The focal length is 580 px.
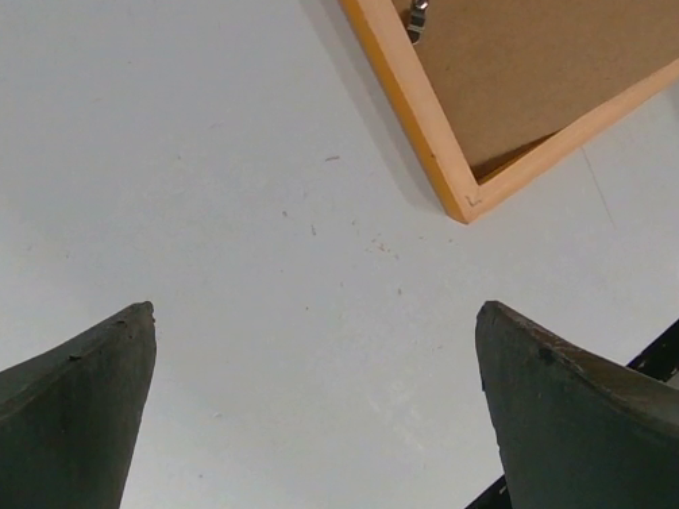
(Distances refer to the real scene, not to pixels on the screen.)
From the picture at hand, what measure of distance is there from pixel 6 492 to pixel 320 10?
24.3 centimetres

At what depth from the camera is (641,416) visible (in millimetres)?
78

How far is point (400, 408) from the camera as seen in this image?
34.6cm

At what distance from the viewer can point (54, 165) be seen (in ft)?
0.815

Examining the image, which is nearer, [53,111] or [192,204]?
[53,111]

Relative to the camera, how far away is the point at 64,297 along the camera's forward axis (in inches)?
10.43

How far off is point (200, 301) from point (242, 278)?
0.077ft

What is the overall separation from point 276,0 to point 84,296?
163mm

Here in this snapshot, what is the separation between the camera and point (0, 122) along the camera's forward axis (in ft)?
0.777

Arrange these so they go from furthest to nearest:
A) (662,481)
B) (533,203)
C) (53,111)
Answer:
(533,203), (53,111), (662,481)

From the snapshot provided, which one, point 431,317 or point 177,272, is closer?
point 177,272

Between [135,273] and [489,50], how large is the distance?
0.668ft

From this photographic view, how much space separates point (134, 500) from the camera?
0.305 metres

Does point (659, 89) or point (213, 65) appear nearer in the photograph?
point (213, 65)

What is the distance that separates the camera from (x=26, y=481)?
83mm

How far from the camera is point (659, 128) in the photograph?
1.162ft

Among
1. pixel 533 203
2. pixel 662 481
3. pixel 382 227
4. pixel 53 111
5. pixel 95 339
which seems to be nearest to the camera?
pixel 662 481

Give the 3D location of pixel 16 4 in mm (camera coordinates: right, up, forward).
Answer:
(-131, 101, 227)

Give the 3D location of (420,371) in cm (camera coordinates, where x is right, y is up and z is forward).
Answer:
(4.7, -6.9, 34.4)

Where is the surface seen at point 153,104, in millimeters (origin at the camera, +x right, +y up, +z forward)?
(-84, 67, 255)

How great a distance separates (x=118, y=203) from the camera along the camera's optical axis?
26.2 centimetres

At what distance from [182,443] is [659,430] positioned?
0.902ft

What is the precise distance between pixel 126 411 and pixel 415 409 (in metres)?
0.250
